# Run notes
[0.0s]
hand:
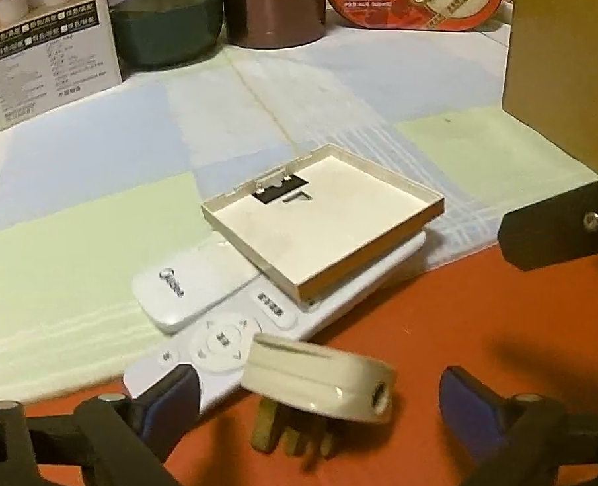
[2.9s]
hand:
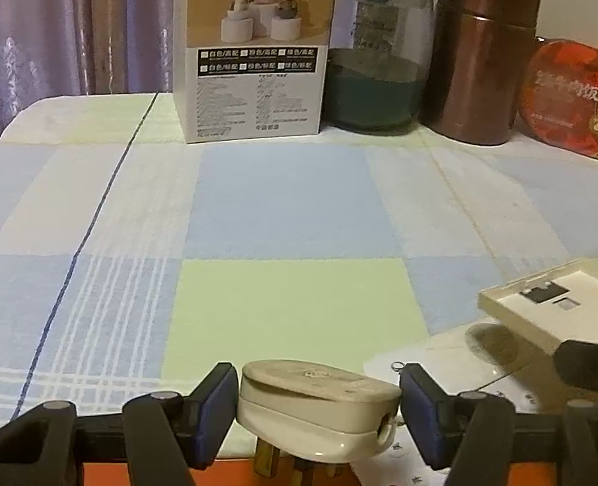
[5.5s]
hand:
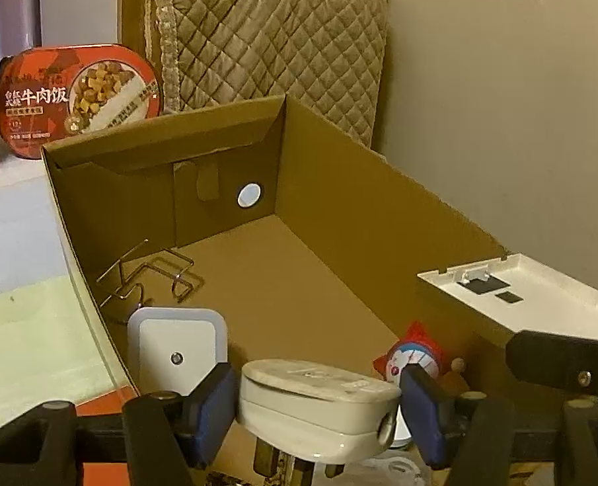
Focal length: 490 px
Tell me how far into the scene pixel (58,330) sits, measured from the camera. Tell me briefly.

About 34.9 cm.

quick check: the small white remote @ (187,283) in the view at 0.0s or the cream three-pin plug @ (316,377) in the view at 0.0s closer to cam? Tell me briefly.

It's the cream three-pin plug.

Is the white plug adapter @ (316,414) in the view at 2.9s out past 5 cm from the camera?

Yep

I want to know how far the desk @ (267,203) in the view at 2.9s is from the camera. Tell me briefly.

Maybe 37.1 cm.

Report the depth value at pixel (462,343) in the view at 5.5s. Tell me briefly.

Maybe 31.3 cm.

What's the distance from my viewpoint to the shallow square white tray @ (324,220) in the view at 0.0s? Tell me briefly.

Estimated at 23.2 cm.

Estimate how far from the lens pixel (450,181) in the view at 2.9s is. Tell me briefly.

42.5 cm.

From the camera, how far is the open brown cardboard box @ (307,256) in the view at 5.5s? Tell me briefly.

Approximately 44.7 cm.

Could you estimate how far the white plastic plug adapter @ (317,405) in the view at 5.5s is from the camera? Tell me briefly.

Approximately 12.7 cm.

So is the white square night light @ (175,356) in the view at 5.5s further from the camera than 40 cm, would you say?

Nope

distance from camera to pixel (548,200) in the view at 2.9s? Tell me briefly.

Roughly 41.5 cm.

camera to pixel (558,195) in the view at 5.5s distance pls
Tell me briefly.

69.7 cm from the camera.

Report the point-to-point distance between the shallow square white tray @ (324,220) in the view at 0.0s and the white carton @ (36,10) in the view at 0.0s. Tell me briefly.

I'd say 33.0 cm.

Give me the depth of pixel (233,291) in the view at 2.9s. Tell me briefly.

About 29.2 cm from the camera.

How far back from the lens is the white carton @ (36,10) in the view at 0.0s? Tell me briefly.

35.1 cm from the camera.

